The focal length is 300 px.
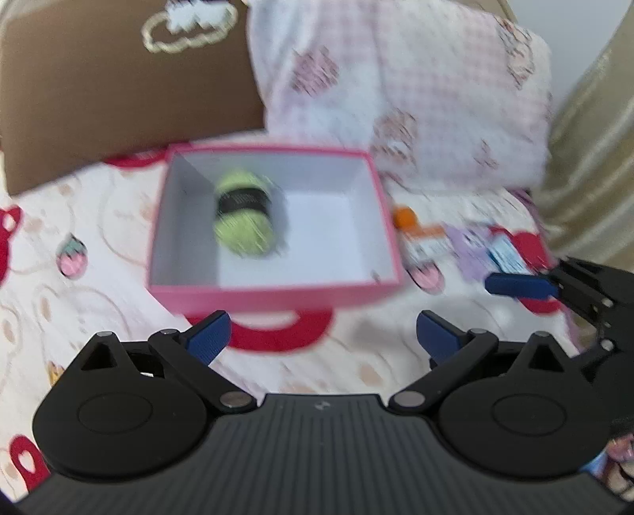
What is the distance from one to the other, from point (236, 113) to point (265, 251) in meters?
0.239

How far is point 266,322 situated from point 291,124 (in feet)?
0.959

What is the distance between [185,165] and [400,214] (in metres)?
0.344

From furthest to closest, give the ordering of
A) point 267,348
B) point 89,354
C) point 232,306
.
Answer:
point 267,348 → point 232,306 → point 89,354

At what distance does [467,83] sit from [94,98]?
2.131 ft

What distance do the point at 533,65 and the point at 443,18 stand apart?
0.240 m

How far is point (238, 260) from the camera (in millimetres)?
417

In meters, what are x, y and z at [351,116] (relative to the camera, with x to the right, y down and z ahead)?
(0.049, -0.201, 0.434)

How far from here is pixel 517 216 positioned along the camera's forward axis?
57.7 cm

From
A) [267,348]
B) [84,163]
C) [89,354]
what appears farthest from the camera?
[84,163]

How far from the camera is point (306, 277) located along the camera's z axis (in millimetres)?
427

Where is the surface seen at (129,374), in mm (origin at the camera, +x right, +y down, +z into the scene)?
(-50, 34, 60)

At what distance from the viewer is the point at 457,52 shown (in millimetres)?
393

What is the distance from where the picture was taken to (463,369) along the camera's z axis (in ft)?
0.228

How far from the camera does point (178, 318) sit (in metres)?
0.358

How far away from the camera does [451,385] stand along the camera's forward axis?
63 mm

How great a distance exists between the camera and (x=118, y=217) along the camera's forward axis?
0.403m

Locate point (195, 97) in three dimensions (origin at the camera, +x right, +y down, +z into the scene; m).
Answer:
(-0.203, -0.238, 0.407)

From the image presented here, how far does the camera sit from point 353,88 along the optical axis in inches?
16.07

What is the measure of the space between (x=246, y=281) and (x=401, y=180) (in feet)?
1.048

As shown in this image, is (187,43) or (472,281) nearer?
(187,43)

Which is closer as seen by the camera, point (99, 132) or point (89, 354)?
point (89, 354)

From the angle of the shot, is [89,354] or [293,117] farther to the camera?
[293,117]
